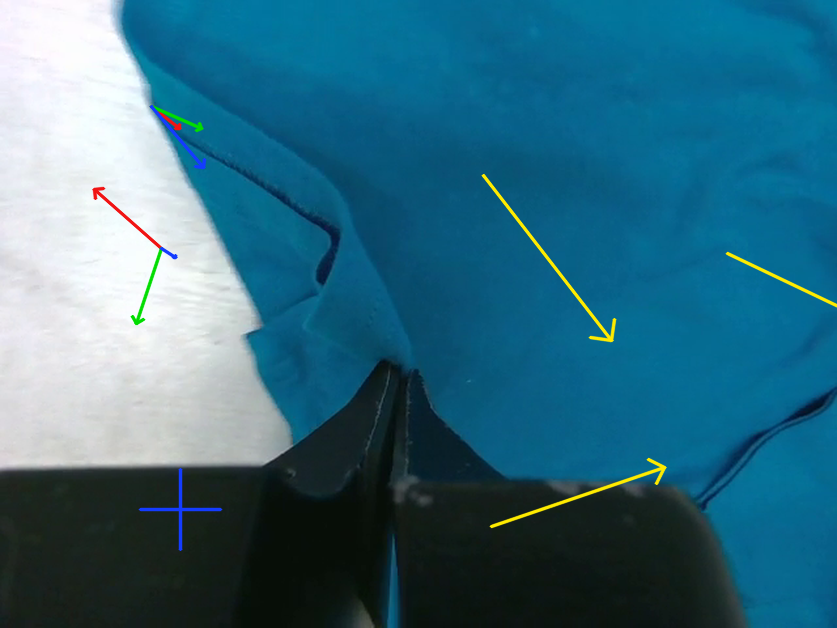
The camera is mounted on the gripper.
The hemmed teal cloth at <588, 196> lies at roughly nineteen centimetres from the camera.
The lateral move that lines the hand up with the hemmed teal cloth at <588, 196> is seven centimetres right.
